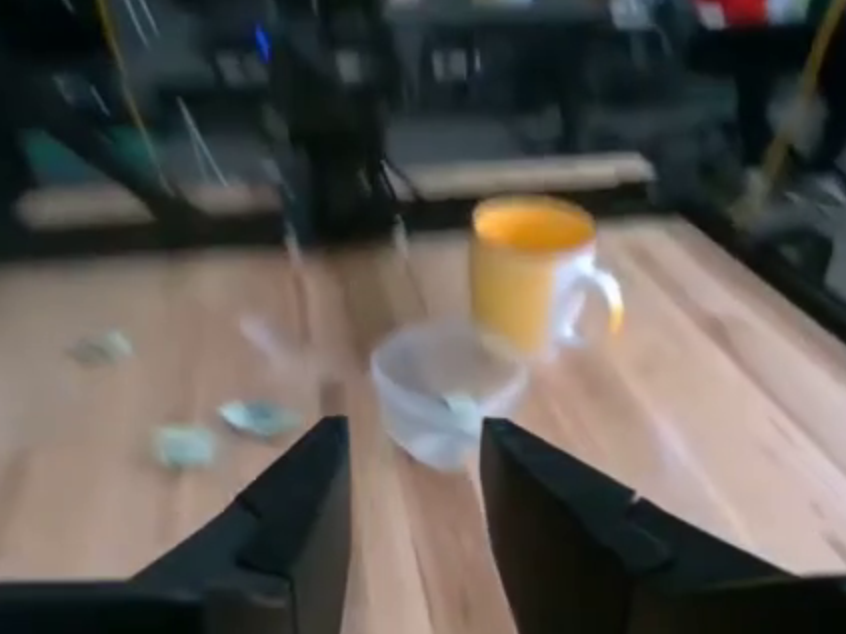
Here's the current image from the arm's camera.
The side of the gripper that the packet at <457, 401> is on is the right.
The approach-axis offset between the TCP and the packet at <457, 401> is 24.4 centimeters.
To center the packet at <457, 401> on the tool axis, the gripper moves 4.5 centimeters to the right and 11.5 centimeters down.
